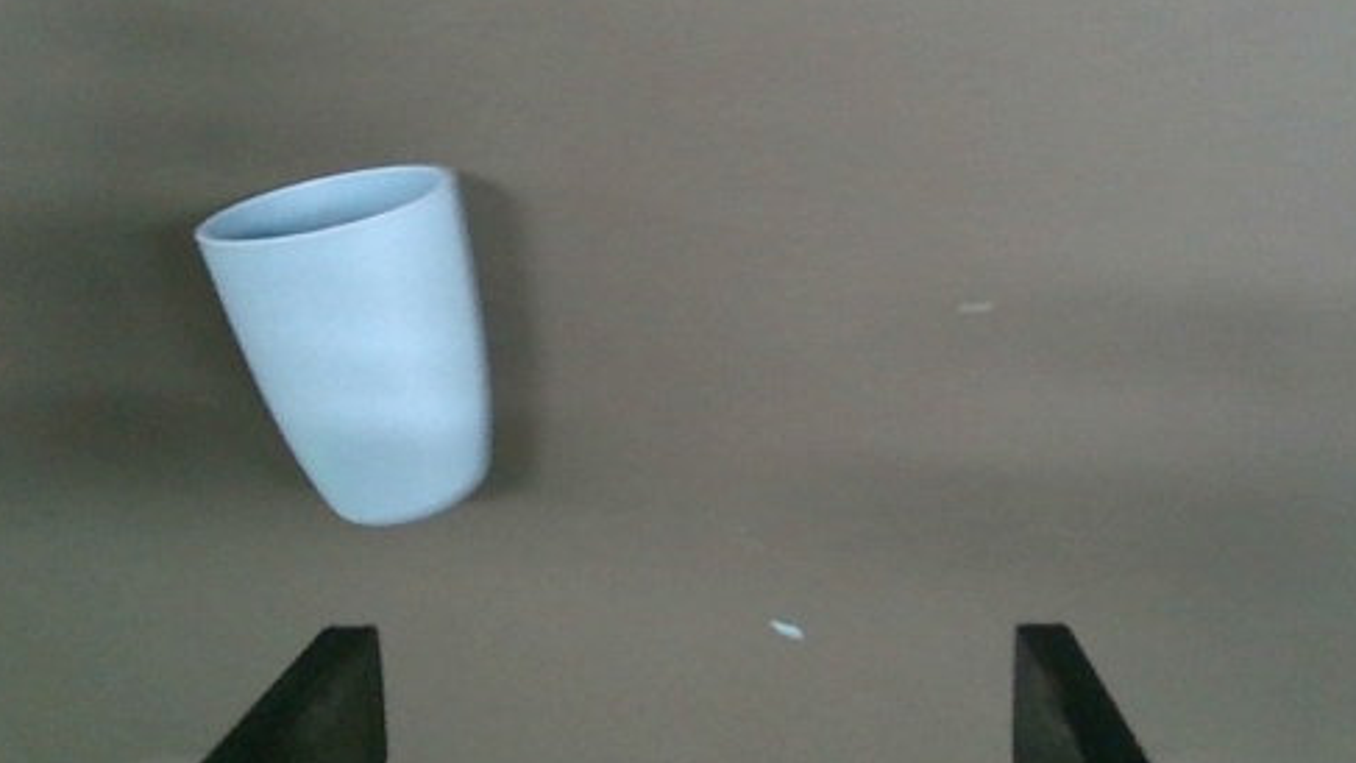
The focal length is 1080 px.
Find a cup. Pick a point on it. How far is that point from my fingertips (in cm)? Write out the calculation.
Where the fingertips would meet: at (677, 674), depth ≈ 16.4 cm
Cup: at (366, 341), depth ≈ 34.2 cm
Forward = object depth − fingertip depth = 34.2 − 16.4 = 17.8 cm
Right of the fingertips ≈ -11.1 cm
Down from the fingertips ≈ -4.1 cm
Distance = √(forward² + right² + down²) = √(17.8² + (-11.1)² + (-4.1)²) = 21.4 cm
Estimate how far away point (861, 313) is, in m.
0.394
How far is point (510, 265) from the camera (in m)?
0.386
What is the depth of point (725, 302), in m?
0.392
